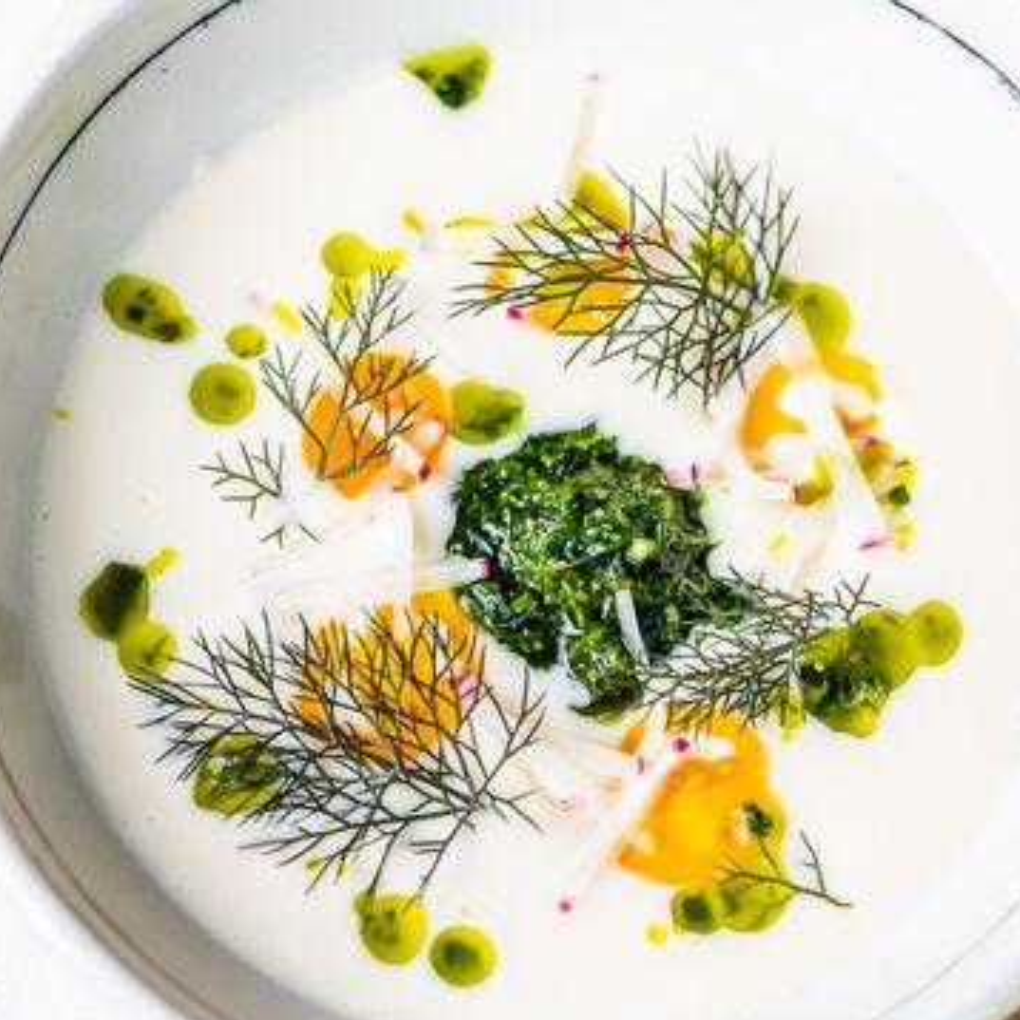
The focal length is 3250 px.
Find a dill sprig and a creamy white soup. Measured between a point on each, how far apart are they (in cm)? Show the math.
Dill sprig: pixel (351, 733), depth ≈ 51.1 cm
Creamy white soup: pixel (548, 548), depth ≈ 50.7 cm
Gap across the image ≈ 4.3 cm
Depth gap = 51.1 - 50.7 = 0.4 cm
Total distance = √(gap across the image² + depth gap²) = √(4.3² + 0.4²) = 4.3 cm
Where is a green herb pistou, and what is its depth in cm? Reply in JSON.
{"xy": [585, 557], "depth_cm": 50.8}
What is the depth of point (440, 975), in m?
0.51
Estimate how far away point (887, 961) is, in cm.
50.5
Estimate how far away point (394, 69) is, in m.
0.53
